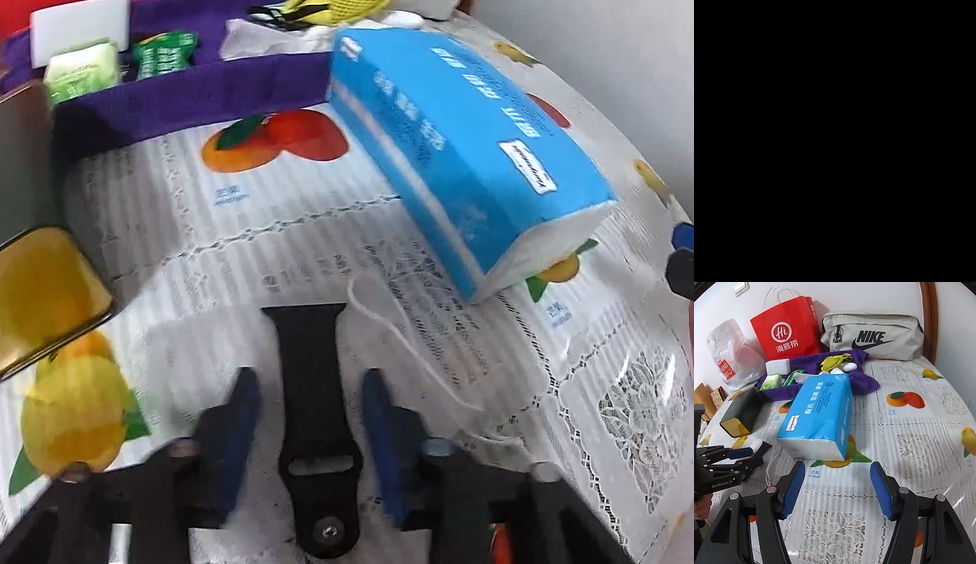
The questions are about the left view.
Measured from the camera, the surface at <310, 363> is 0.13 metres away.
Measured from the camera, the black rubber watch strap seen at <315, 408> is 0.12 metres away.
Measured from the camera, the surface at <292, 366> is 0.13 metres away.
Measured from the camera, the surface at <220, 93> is 0.18 metres away.
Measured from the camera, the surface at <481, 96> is 0.15 metres away.
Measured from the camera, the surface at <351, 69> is 0.18 metres away.
